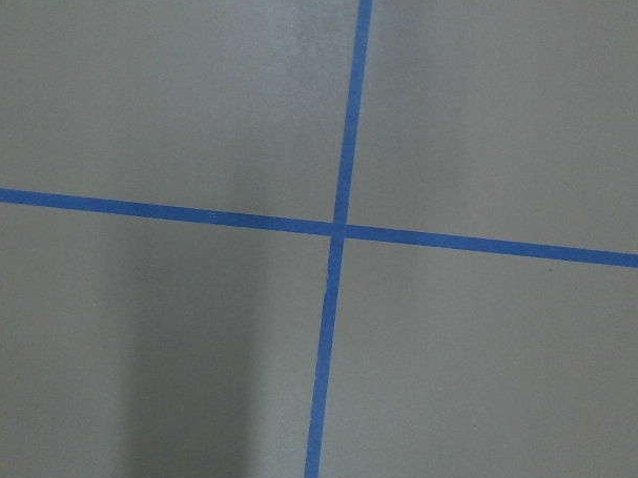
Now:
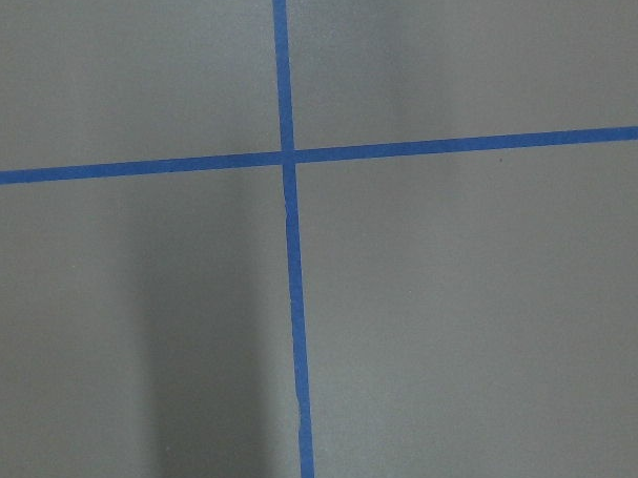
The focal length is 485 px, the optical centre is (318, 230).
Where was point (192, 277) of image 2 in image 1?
[218, 336]
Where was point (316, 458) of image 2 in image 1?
out of view
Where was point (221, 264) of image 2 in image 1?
[250, 327]
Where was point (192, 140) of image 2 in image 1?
[244, 195]
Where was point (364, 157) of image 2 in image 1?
[414, 243]
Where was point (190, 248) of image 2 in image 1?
[222, 305]
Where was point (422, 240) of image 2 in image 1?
[458, 338]
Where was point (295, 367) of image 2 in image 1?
[308, 448]
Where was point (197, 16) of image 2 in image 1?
[271, 73]
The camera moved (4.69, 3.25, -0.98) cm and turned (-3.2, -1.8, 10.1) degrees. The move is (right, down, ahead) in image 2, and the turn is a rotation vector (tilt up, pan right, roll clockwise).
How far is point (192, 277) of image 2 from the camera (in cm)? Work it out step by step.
In image 1: (218, 336)
Lens distortion: small
With the camera's turn undone = (218, 336) rotated by (3.2, 1.8, -10.1) degrees = (252, 322)
Shift in x = 252 − 192 = 60 px
Pixels from centre = 252 − 318 = -66 px
Depth = (focal length × move right − pixels from centre × move ahead) ÷ shift = (485 × 4.69 − (-66) × (-0.98)) ÷ 60 = (2274.65 − 64.68) ÷ 60 = 2209.97 ÷ 60 = 36.8 cm
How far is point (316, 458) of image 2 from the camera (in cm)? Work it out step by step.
In image 1: out of view, so can't triangulate
Depth ≈ 36.7 cm
